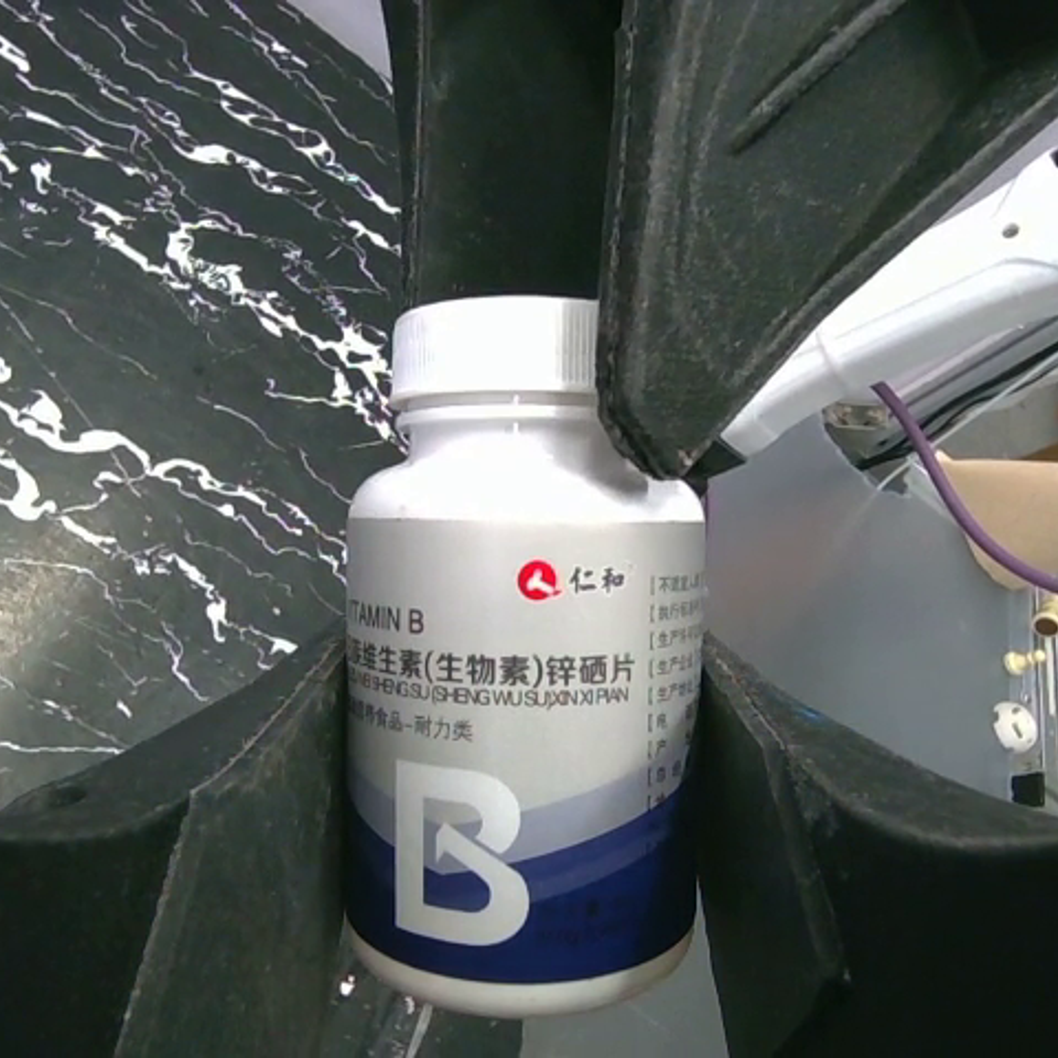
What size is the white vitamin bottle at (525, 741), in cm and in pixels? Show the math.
Real size ≈ 8.8 cm
Opposite edges: (525, 298), (525, 1015)
Size in the image = 1015 − 298 = 717 px
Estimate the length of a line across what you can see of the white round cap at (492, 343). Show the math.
Real size ≈ 1.2 cm
Opposite edges: (489, 299), (497, 393)
Size in the image = √((497 − 489)² + (393 − 299)²) = 94 px
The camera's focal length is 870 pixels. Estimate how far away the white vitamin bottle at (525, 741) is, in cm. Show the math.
Distance = focal length × real size / size in the image = 870 × 8.8 / 717 = 10.7 cm
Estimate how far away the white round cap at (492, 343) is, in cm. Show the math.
Distance = focal length × real size / size in the image = 870 × 1.2 / 94 = 11.1 cm
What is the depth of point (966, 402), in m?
0.72
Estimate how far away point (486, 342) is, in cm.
10.8
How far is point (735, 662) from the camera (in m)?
0.12
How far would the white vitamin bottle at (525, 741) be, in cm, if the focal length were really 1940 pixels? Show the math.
Distance = focal length × real size / size in the image = 1940 × 8.8 / 717 = 23.8 cm
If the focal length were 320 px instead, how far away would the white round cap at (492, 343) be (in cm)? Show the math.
Distance = focal length × real size / size in the image = 320 × 1.2 / 94 = 4.1 cm
